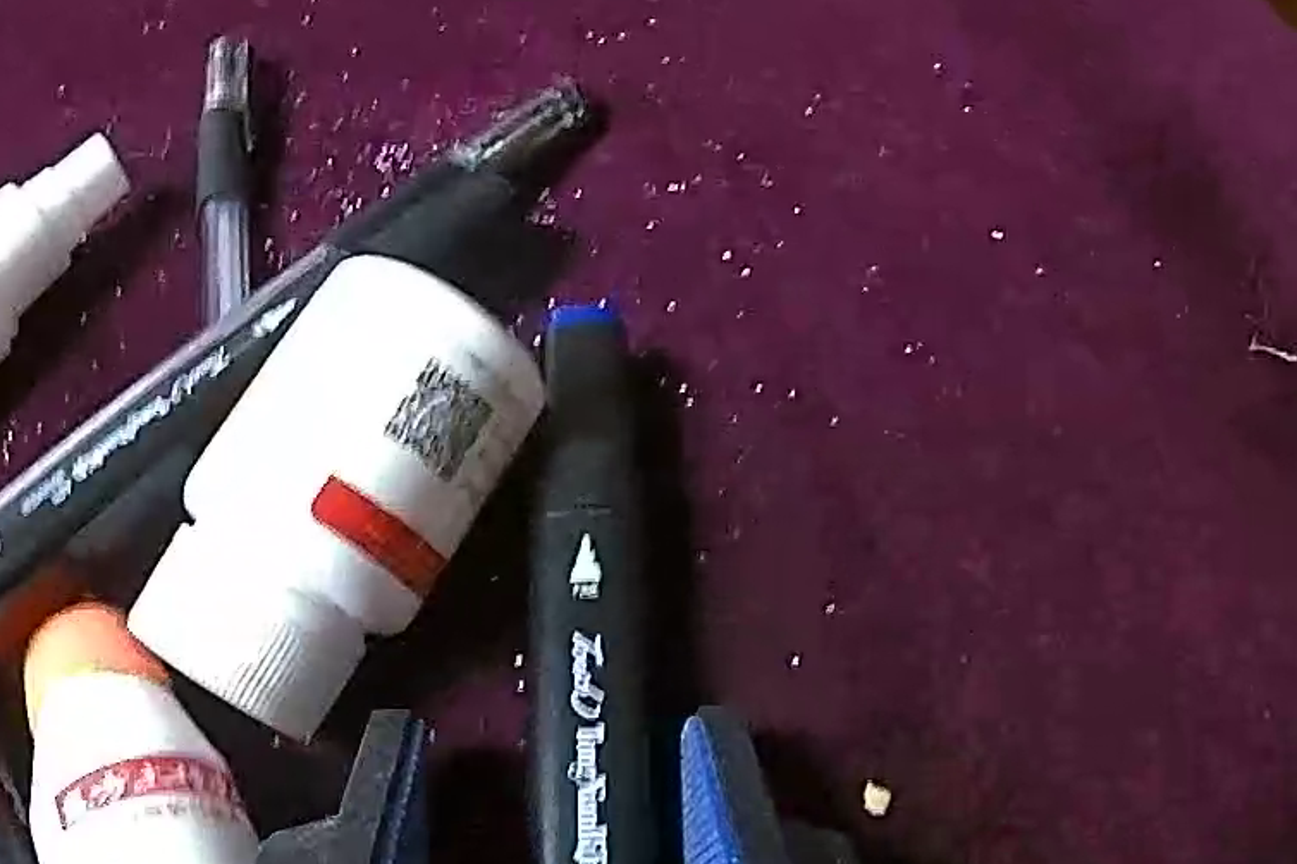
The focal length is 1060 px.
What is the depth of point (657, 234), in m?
0.181
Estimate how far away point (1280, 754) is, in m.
0.110
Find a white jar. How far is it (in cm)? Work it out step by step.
Location: (338, 489)
Opposite edges: (210, 689), (461, 292)
Size in pixels = sqrt((461 - 210)^2 + (689 - 292)^2) = 470 px
Actual size: about 5.8 cm
Distance from the camera = focal length * actual size / size in pixels = 1060 * 5.8 / 470 = 13.1 cm
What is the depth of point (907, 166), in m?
0.179
